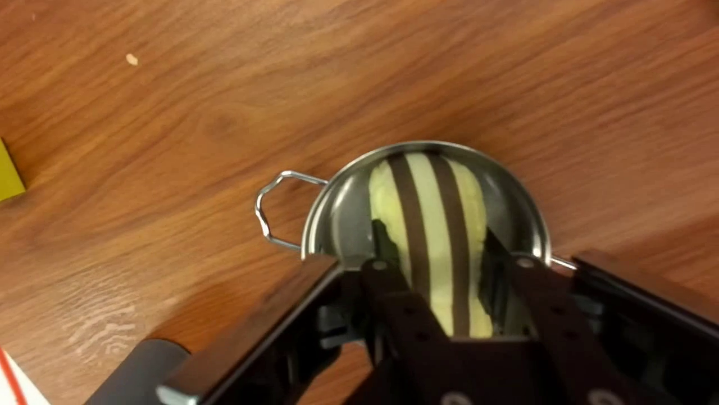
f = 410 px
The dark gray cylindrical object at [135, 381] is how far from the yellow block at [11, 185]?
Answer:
roughly 0.120 meters
